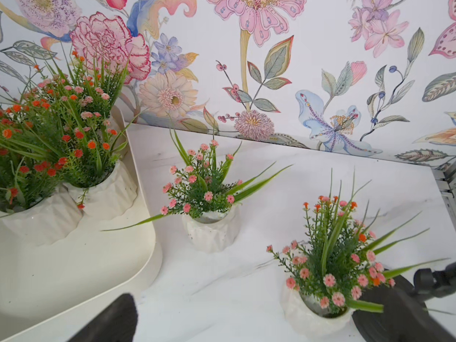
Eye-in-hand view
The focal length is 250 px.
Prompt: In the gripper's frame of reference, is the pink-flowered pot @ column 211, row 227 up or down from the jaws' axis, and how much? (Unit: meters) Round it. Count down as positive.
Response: 0.13

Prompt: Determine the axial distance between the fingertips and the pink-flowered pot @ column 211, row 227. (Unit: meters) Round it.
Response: 0.22

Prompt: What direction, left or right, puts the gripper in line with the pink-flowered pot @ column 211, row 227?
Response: left

